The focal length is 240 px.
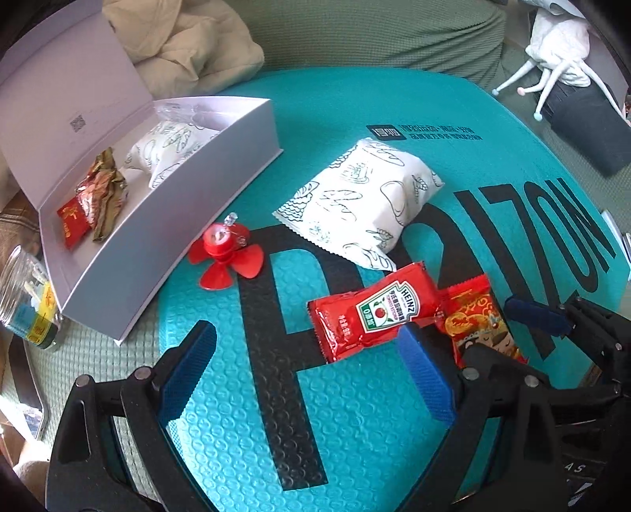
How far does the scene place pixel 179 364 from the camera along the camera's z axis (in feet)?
0.238

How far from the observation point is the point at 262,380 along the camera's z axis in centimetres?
12.1

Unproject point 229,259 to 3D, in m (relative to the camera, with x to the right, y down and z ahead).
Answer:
(-0.052, 0.004, 0.156)

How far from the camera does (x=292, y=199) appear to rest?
0.166 metres

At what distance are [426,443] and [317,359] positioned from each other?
86mm

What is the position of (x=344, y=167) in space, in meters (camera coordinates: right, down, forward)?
(0.024, -0.056, 0.151)

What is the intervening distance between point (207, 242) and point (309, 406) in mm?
112

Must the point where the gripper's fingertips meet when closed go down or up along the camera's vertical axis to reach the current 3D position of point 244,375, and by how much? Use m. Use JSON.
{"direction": "down", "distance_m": 0.035}

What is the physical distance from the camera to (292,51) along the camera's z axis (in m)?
0.388

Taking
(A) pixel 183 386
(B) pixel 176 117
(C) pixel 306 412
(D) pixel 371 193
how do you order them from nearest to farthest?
(A) pixel 183 386 < (C) pixel 306 412 < (D) pixel 371 193 < (B) pixel 176 117

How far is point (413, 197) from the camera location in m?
0.148

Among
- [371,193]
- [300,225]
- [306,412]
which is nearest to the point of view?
[306,412]

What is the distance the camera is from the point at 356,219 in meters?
0.134

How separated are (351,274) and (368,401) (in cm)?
8.2

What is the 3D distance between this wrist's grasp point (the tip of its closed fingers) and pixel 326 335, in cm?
1.5

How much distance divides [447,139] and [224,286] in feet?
0.996

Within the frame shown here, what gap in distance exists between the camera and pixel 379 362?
12.6 cm

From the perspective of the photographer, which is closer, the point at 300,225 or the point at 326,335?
the point at 326,335

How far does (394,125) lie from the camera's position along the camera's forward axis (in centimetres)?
26.1

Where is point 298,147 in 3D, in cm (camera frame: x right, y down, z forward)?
(-1.0, -10.7, 23.1)

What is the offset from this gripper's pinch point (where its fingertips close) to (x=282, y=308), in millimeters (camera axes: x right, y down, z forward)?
(-16, 0, 15)

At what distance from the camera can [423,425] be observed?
101 mm

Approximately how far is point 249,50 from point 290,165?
33.0cm

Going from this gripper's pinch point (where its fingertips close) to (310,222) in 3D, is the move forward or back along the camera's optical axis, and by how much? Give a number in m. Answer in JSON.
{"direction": "forward", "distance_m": 0.026}

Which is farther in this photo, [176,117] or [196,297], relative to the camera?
[176,117]

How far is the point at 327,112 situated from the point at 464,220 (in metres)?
0.213

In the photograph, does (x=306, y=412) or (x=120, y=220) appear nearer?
(x=306, y=412)
